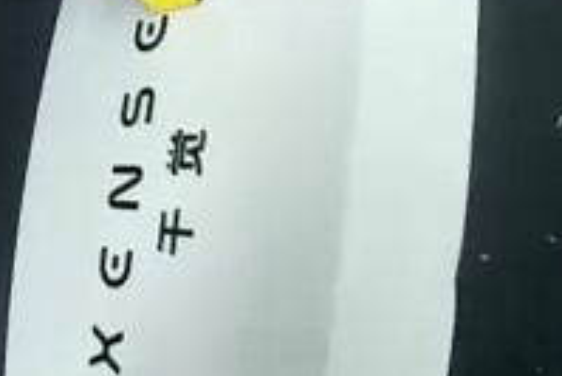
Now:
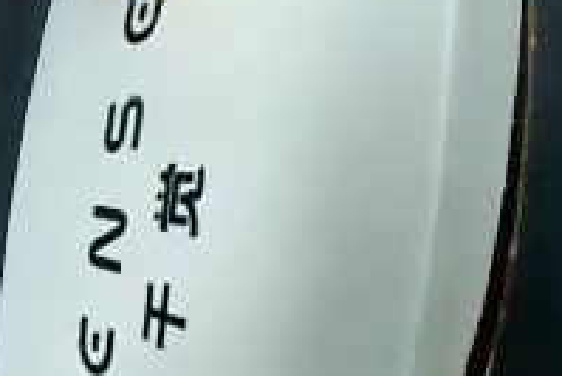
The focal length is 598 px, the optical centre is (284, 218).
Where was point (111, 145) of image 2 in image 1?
[126, 128]
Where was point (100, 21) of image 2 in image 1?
[113, 37]
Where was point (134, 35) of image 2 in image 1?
[143, 45]
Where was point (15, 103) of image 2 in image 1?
[1, 93]
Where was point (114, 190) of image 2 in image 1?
[128, 159]
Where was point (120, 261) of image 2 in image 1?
[132, 207]
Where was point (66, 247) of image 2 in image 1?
[82, 200]
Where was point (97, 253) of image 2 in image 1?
[112, 203]
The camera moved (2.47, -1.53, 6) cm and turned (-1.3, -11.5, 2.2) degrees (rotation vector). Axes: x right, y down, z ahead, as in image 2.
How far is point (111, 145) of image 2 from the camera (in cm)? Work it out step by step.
Match in image 1: (126, 128)
Lens distortion: too large to triangulate
Estimated depth ≈ 12.9 cm
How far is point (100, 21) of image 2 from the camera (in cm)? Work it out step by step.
Match in image 1: (113, 37)
Lens distortion: too large to triangulate
Estimated depth ≈ 14.0 cm
